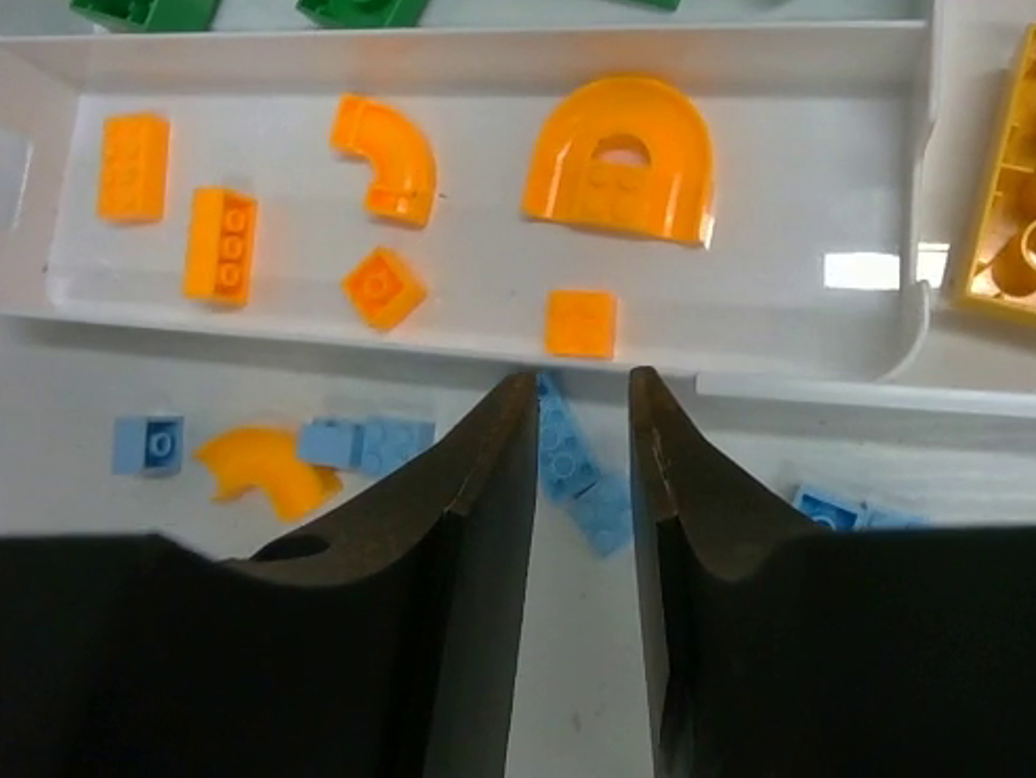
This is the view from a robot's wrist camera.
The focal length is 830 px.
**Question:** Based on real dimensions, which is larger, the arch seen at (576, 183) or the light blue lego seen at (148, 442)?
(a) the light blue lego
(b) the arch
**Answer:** b

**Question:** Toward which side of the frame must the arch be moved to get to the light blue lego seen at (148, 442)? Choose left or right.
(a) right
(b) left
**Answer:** b

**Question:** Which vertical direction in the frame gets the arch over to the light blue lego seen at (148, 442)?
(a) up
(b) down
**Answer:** b

